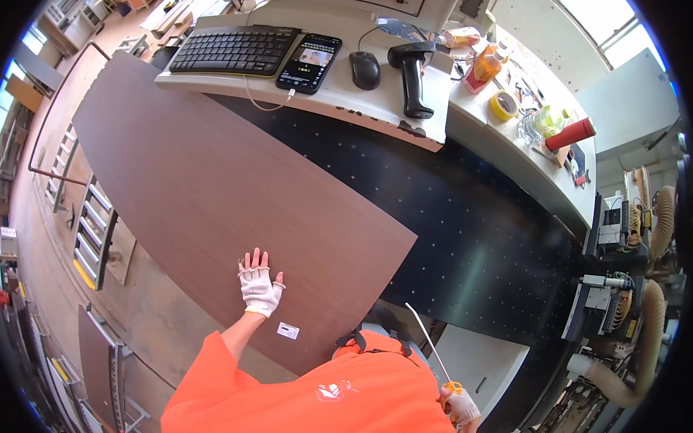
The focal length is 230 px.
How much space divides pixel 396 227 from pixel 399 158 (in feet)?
0.726

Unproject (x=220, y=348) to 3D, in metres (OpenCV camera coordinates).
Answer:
(-0.207, 0.221, 0.301)

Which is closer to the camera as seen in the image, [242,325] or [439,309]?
[242,325]

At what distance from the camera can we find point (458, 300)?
0.697 meters

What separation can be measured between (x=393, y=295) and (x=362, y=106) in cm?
54.8

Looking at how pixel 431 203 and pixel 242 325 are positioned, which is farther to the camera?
pixel 431 203

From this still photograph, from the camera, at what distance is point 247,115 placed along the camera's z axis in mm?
675

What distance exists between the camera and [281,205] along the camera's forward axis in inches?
25.87

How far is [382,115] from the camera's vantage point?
14.37 inches

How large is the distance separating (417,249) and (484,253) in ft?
0.886

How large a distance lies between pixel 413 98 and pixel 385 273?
1.583 feet

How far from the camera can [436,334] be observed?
1.476m

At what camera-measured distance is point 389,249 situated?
2.203 feet

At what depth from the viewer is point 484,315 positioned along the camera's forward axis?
0.700 meters

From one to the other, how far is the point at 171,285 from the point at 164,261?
3.583 ft

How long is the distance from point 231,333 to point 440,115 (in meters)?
0.653

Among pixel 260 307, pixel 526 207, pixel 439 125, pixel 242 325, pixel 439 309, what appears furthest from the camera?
pixel 526 207

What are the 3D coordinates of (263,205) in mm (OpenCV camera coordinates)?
(-239, -33, 648)

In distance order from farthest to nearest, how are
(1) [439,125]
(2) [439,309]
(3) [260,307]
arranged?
(2) [439,309] > (3) [260,307] > (1) [439,125]

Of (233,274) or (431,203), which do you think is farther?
(431,203)

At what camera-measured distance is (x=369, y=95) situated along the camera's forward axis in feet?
1.222

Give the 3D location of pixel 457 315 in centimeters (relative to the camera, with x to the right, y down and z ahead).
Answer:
(38.6, 33.9, 69.1)

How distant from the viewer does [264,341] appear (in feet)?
1.983
